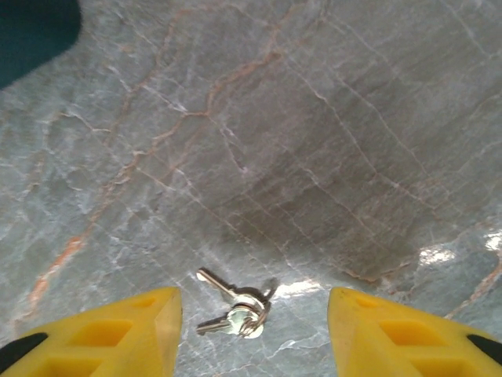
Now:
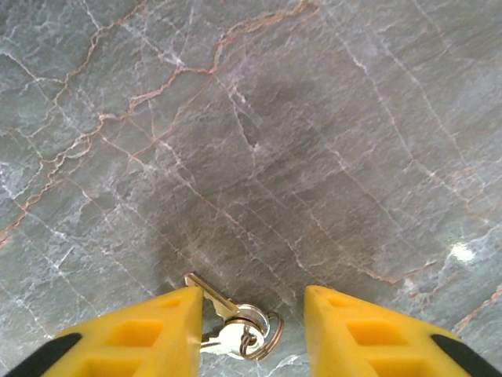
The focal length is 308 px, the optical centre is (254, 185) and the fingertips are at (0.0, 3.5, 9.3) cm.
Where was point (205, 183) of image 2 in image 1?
[209, 199]
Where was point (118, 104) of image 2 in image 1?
[145, 143]
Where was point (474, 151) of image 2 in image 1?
[434, 163]
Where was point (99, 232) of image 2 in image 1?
[140, 237]
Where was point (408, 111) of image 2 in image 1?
[367, 131]
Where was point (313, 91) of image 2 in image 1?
[284, 122]
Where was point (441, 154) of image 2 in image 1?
[403, 167]
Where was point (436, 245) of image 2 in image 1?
[408, 248]
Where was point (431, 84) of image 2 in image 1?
[386, 107]
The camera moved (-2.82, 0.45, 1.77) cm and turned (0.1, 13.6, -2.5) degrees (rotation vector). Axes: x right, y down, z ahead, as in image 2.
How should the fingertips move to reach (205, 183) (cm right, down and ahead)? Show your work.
In image 1: (209, 199)
Lens distortion: small
Without the rotation = (209, 199) rotated by (-0.1, -13.6, 2.5) degrees = (129, 197)
Parallax in x = 129 - 205 = -76 px
Pixels from centre = 129 - 254 = -125 px
Depth = (focal length · move right - pixels from centre · move ahead) / parallax = (308 · (-2.82) - (-125) · 1.77) / (-76) = (-868.56 - (-221.25)) / (-76) = -647.31 / (-76) = 8.5 cm
Right of the camera = (x - centre x) · depth / focal length = (205 - 254) · 8.5 / 308 = -1.4 cm
Down from the camera = (y - centre y) · depth / focal length = (183 - 185) · 8.5 / 308 = -0.1 cm
Offset = (right, down, depth) - fingertips = (-1.4, -0.1, 8.5) - (0.0, 3.5, 9.3) = (-1.4, -3.6, -0.8) cm
If I closed now, would that point be between the fingertips? no
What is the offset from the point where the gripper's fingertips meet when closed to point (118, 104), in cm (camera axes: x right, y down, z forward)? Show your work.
In image 1: (145, 143)
Lens distortion: small
Without the rotation = (145, 143) rotated by (-0.1, -13.6, 2.5) degrees = (56, 131)
Parallax in x = 56 - 118 = -62 px
Pixels from centre = 56 - 254 = -198 px
Depth = (focal length · move right - pixels from centre · move ahead) / parallax = (308 · (-2.82) - (-198) · 1.77) / (-62) = (-868.56 - (-350.46)) / (-62) = -518.1 / (-62) = 8.4 cm
Right of the camera = (x - centre x) · depth / focal length = (118 - 254) · 8.4 / 308 = -3.7 cm
Down from the camera = (y - centre y) · depth / focal length = (104 - 185) · 8.4 / 308 = -2.2 cm
Offset = (right, down, depth) - fingertips = (-3.7, -2.2, 8.4) - (0.0, 3.5, 9.3) = (-3.7, -5.7, -0.9) cm
If I closed now, would that point be between the fingertips? no
